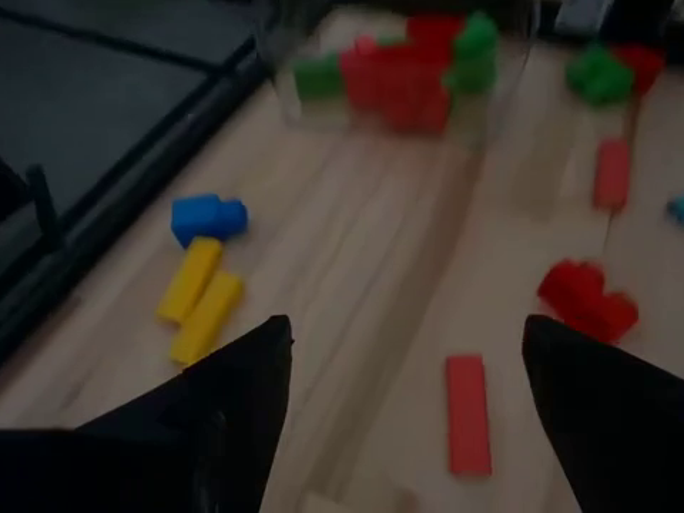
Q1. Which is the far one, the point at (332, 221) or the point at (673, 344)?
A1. The point at (332, 221)

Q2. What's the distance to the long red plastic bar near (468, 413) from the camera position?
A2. Around 0.291 m

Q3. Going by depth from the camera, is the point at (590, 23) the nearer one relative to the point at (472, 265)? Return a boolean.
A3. False

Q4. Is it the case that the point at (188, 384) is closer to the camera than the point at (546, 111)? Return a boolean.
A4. True

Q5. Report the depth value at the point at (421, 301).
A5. Around 0.355 m

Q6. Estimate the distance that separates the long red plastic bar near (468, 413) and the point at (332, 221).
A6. Around 0.198 m

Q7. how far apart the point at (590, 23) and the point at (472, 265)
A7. Around 0.349 m

